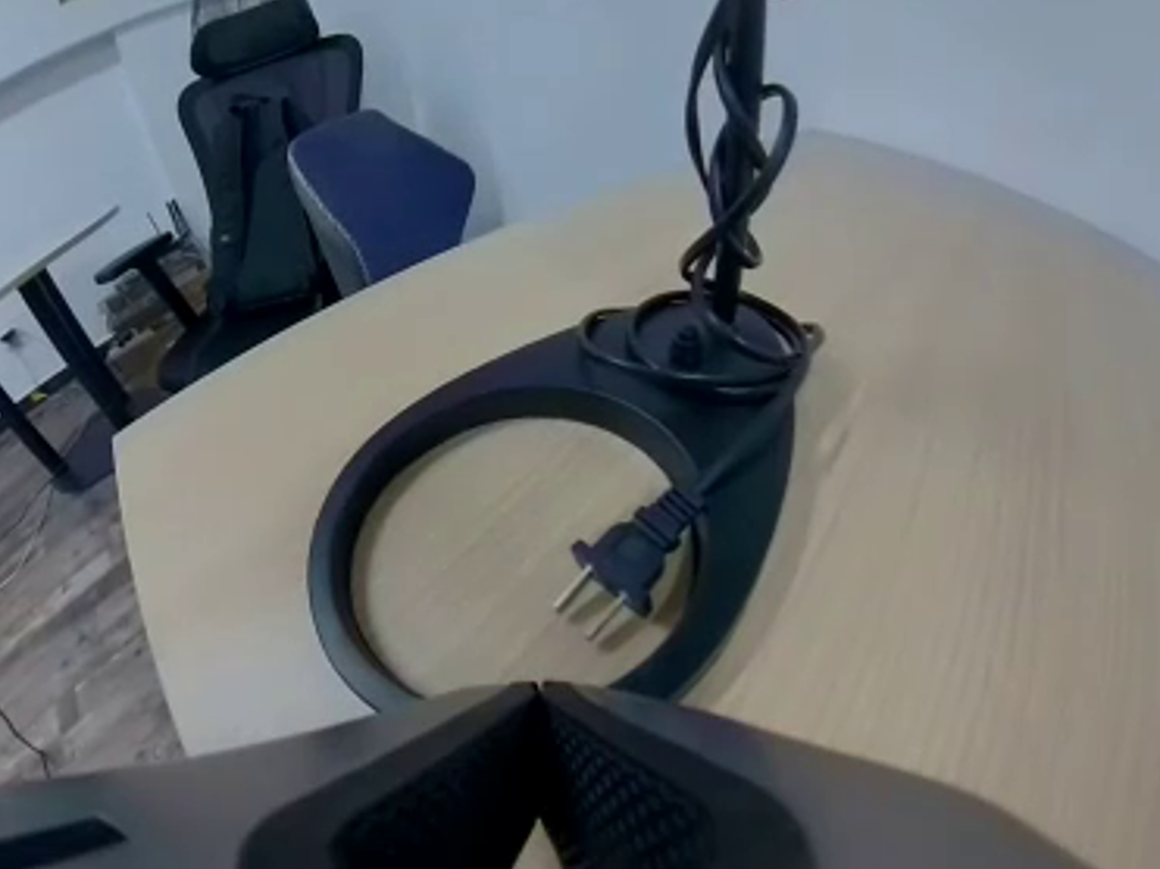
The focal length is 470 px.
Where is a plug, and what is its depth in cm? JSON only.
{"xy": [626, 561], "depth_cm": 13.6}
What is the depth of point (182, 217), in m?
1.84
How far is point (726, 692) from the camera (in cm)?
12.3
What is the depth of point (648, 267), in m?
0.30
